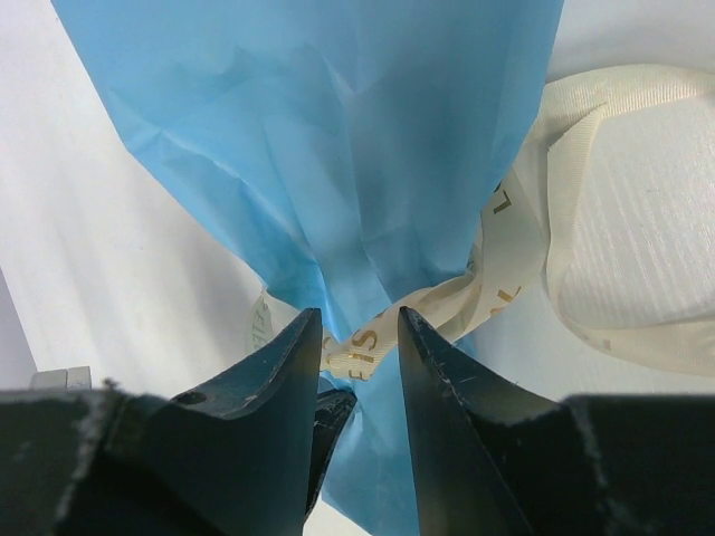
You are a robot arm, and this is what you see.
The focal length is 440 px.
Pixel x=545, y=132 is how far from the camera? I'd say 19.8 cm.
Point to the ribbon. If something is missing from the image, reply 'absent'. x=565, y=201
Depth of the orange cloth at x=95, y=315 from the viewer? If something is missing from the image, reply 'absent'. absent
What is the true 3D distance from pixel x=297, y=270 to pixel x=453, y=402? Straight line: 18.4 cm.
